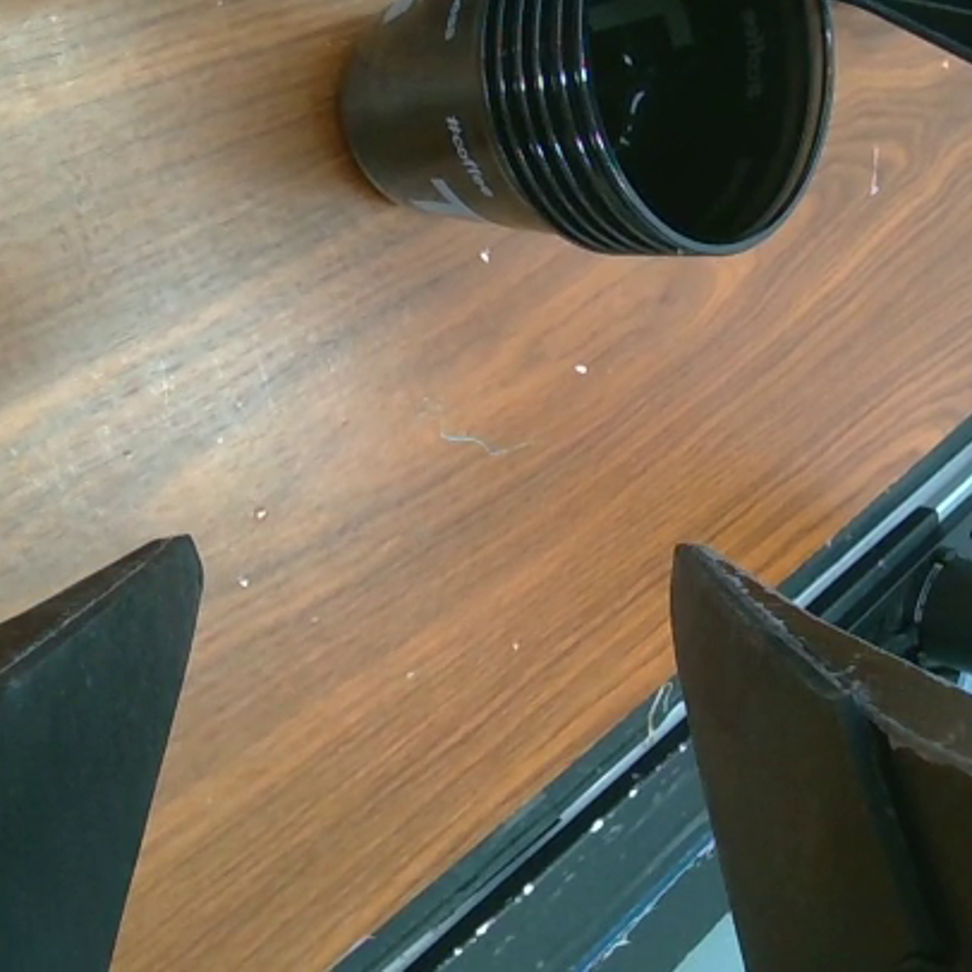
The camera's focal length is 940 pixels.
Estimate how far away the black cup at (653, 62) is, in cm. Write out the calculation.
Physical size ≈ 13.2 cm
Opposite edges: (360, 164), (821, 4)
Size in the image = sqrt((821 - 360)^2 + (164 - 4)^2) = 488 px
Depth = focal length * physical size / size in the image = 940 * 13.2 / 488 = 25.4 cm
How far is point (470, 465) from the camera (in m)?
0.342
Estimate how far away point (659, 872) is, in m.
0.444
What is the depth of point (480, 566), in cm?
35.2
